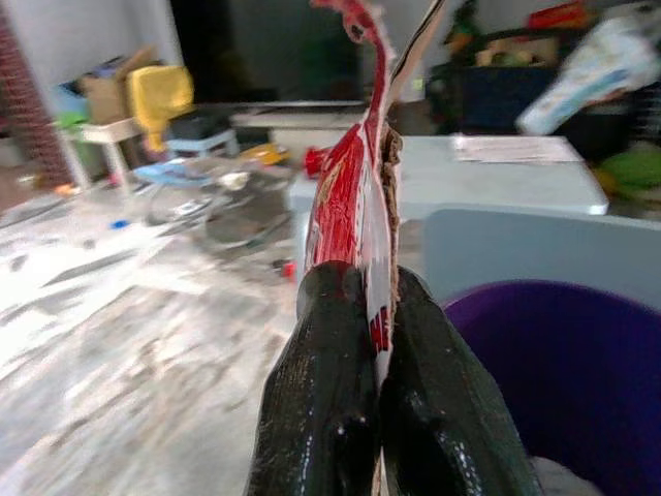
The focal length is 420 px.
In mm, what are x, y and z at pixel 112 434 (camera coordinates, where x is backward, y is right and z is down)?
(-1021, -543, 452)

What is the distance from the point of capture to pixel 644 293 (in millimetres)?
483

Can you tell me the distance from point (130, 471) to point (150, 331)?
0.470 m

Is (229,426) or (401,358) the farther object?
(229,426)

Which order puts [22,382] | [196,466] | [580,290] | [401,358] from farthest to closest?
[22,382] → [196,466] → [580,290] → [401,358]

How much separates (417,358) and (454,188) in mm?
989

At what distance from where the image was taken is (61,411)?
3.556 feet

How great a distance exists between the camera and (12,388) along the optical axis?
115.9cm

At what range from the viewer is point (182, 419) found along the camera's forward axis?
3.430 feet

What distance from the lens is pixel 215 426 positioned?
1.023 m

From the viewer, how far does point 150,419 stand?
3.449 feet

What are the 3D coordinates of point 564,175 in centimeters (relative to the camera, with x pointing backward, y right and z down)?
(-103.0, 57.0, -18.5)

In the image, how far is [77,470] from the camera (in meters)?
0.949

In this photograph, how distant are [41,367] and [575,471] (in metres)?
1.356

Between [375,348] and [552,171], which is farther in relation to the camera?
[552,171]

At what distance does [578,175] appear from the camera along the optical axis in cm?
102.4

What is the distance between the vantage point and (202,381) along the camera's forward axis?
1142 millimetres

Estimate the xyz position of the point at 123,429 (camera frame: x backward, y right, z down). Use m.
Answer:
(-1.030, -0.519, 0.443)

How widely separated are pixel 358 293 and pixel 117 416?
3.959 ft

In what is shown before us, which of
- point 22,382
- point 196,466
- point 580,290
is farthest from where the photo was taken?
point 22,382

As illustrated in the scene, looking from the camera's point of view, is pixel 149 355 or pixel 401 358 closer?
pixel 401 358

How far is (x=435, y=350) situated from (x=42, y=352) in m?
1.537

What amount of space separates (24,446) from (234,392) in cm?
50.2
